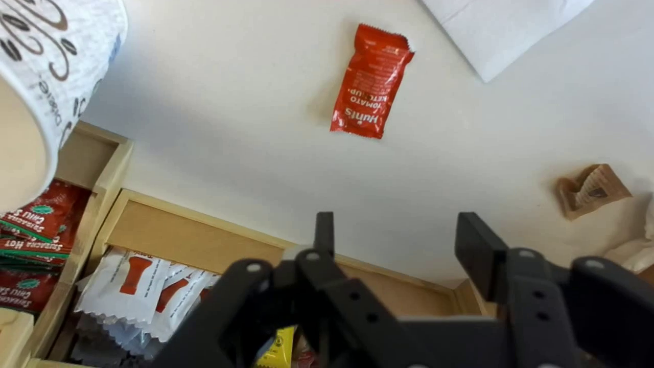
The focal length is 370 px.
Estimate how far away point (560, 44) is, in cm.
21.9
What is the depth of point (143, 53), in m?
0.215
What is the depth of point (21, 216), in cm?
20.2
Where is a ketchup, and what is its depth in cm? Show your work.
Position in the image: (372, 82)
Edges: (358, 135), (388, 31)
Span in pixels = √((388 − 358)² + (135 − 31)²) = 108 px
True span ≈ 6.4 cm
Depth = focal length × true span ÷ span in pixels = 370 × 6.4 ÷ 108 = 21.9 cm
